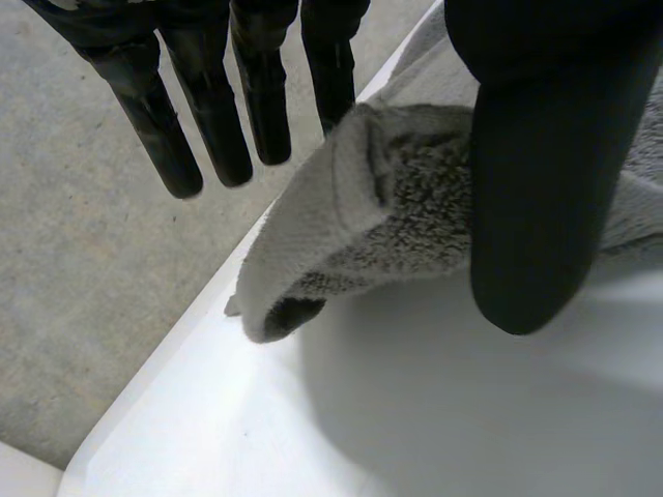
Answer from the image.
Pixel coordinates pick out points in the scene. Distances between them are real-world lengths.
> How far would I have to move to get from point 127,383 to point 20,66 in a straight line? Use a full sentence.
A string stretched from point 127,383 to point 20,66 would measure 17.9 inches.
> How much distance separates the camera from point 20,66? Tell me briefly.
The camera sees point 20,66 at a depth of 21.1 inches.
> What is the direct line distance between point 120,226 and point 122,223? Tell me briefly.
The estimated distance from point 122,223 to point 120,226 is 0.2 inches.
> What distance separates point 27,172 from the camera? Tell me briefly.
The scene depth at point 27,172 is 21.1 inches.
